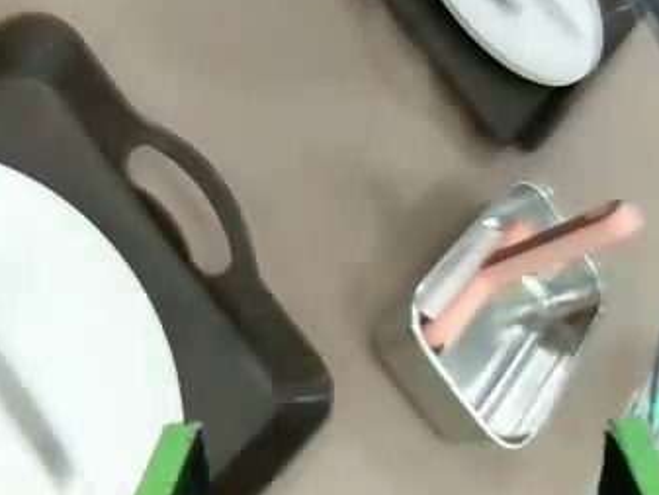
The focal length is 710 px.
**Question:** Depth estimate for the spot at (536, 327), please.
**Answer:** 54.0 centimeters

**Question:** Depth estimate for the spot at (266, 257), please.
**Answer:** 43.2 centimeters

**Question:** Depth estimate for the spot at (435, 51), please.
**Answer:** 56.2 centimeters

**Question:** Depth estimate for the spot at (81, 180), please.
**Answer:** 37.8 centimeters

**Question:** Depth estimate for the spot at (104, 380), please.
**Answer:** 34.1 centimeters

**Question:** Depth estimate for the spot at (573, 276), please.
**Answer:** 53.2 centimeters

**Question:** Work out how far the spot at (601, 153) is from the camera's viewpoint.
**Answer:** 67.4 centimeters

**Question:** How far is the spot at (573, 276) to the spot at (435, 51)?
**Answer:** 21.4 centimeters

